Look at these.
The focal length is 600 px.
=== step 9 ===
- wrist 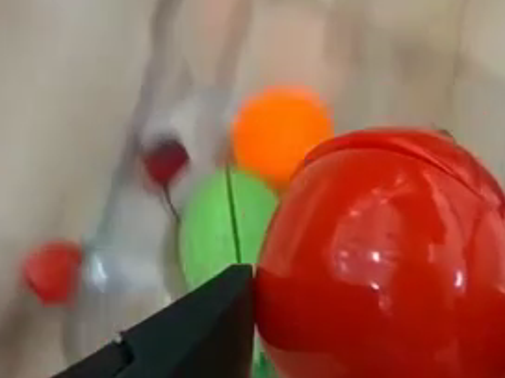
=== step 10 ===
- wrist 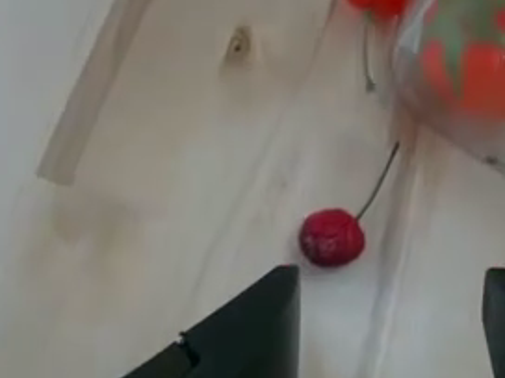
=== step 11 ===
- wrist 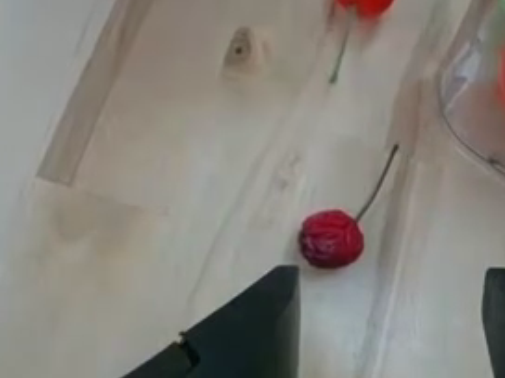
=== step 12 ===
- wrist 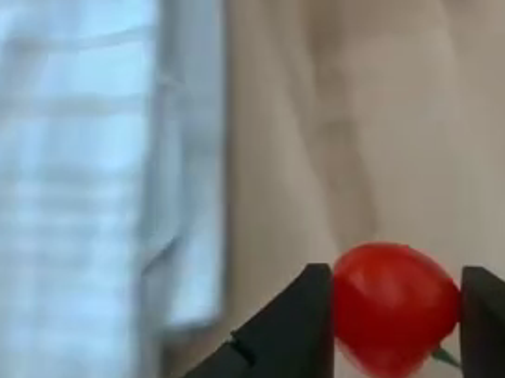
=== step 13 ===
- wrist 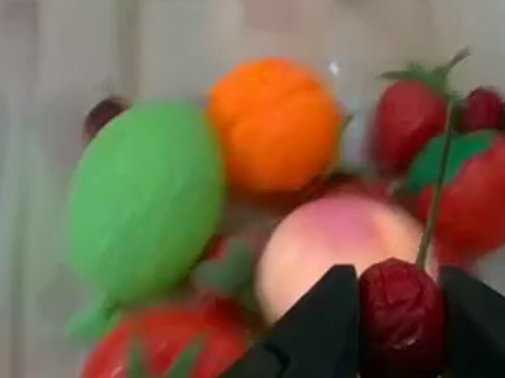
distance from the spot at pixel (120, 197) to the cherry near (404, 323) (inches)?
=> 4.9 inches
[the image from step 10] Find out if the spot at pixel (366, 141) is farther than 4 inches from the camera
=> Yep
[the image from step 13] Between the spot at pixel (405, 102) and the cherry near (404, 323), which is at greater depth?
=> The spot at pixel (405, 102)
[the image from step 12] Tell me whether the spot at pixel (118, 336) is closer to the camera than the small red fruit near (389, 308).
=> Nope
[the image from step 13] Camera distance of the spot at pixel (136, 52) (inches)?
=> 10.5 inches
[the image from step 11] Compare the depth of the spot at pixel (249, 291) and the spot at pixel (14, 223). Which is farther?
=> The spot at pixel (14, 223)
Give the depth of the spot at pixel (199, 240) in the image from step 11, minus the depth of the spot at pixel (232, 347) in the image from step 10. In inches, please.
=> 5.1 inches
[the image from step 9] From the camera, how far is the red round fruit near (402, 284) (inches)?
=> 3.6 inches
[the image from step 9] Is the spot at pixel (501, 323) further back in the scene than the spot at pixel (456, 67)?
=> Nope
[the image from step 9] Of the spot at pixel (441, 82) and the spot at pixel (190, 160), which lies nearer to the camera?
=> The spot at pixel (190, 160)
